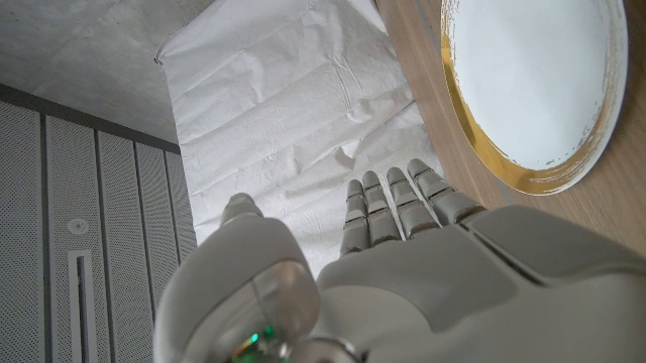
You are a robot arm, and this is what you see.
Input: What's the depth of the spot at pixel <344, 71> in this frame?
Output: approximately 71.2 centimetres
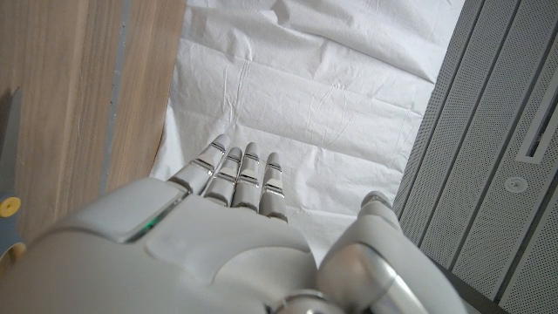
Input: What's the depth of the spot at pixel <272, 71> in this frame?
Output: approximately 58.0 centimetres
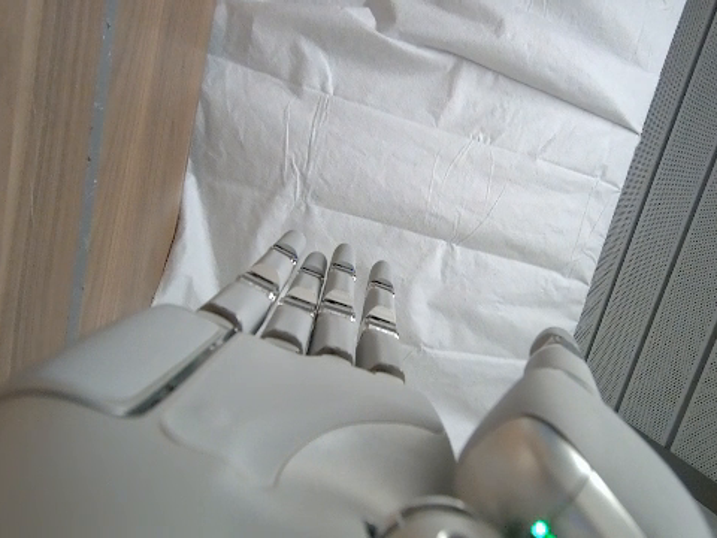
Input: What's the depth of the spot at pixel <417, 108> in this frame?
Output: approximately 60.3 centimetres
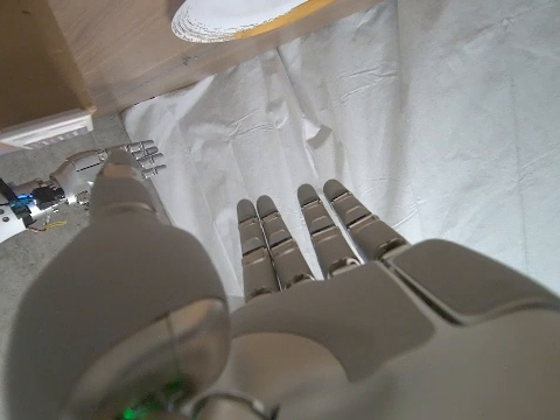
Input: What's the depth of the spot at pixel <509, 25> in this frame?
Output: approximately 55.6 centimetres
